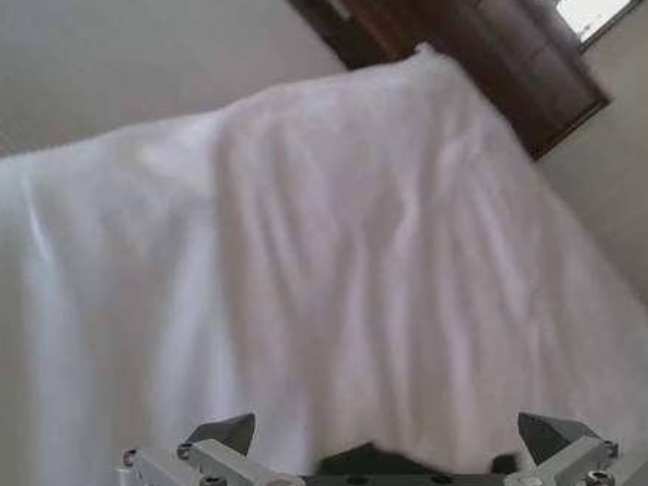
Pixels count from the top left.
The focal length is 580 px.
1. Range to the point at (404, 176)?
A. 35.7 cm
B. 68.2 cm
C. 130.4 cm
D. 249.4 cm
B
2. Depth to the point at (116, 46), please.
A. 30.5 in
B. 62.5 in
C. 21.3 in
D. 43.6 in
A
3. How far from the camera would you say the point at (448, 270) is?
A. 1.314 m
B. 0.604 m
B
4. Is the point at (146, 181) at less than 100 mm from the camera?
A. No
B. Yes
A
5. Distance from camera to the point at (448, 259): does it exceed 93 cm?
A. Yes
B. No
B
